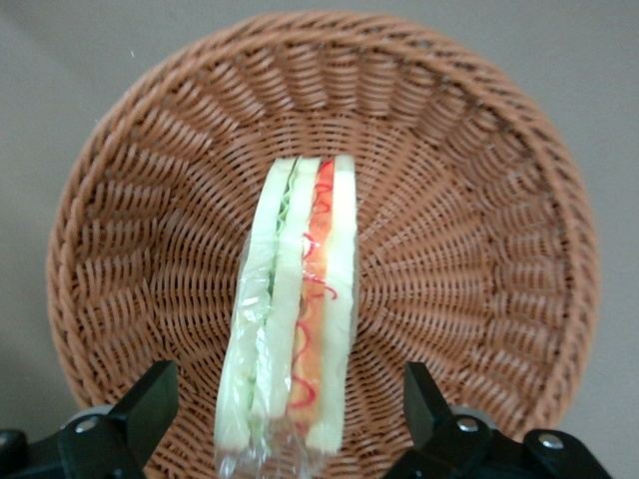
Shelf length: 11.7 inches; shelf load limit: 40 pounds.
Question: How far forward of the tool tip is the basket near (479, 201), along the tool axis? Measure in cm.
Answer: Approximately 8.9 centimeters.

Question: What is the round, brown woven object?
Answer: It is a wicker-style basket.

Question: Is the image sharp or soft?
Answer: Somewhat soft and blurry

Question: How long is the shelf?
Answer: 11.7 inches

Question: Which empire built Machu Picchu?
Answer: The Inca Empire built Machu Picchu.

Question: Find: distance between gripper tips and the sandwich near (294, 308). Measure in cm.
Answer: Approximately 2.7 centimeters.

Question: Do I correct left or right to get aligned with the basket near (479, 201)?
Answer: Right.

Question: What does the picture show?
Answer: A plastic-wrapped sandwich lies in a round woven basket, with two black gripper fingers at the bottom edge.

